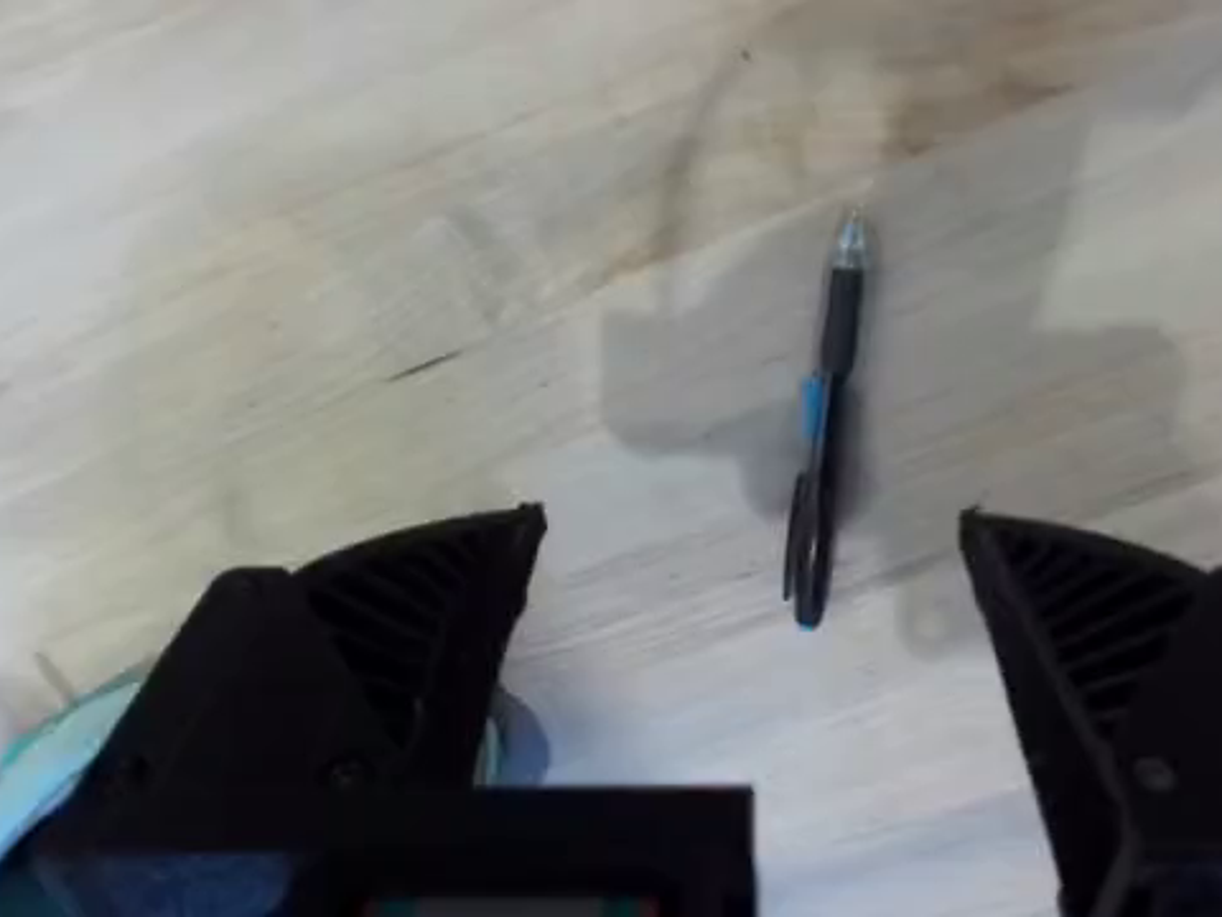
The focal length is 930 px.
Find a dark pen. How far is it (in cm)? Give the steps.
Location: (813, 518)
Endpoints: (798, 622), (850, 212)
Apparent span = sqrt((850 - 798)^2 + (622 - 212)^2) = 413 px
Physical span: about 14.3 cm
Depth = focal length * physical span / apparent span = 930 * 14.3 / 413 = 32.2 cm
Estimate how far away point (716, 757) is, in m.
0.36
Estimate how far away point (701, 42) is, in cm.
30.2
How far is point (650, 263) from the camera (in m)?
0.32
